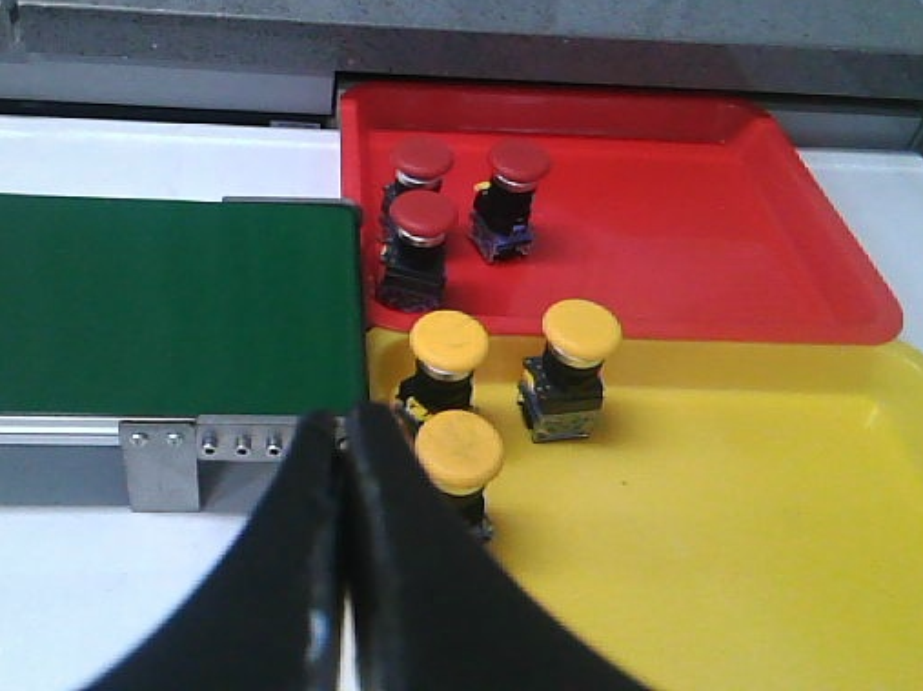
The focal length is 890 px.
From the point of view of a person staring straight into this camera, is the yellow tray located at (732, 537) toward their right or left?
left
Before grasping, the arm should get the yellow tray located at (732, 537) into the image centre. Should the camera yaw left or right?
right
